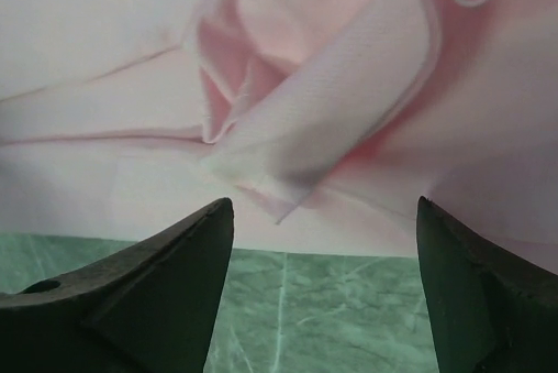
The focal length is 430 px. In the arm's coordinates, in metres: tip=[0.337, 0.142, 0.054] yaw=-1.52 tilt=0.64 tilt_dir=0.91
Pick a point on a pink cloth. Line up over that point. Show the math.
Pink cloth: pixel (469, 52)
Where the gripper would land: (367, 167)
Offset right in the picture ≈ 0.035 m
Offset up in the picture ≈ 0.050 m
Picture right, in the arm's axes = (cos(yaw), sin(yaw)) = (cos(-1.52), sin(-1.52)) = (0.051, -0.999)
Picture up, in the arm's axes = (-sin(yaw), cos(yaw)) = (0.999, 0.051)
Move = offset right × picture right + offset up × picture up = 0.035 × (0.051, -0.999) + 0.050 × (0.999, 0.051) = (0.052, -0.032) m
New position = tip + move = (0.337, 0.142) + (0.052, -0.032) = (0.389, 0.110) m
Distance to move = √(0.052² + (-0.032)²) = 0.061 m
Lined up before moving (within 0.02 m)? 0.061 ≥ 0.02, so no
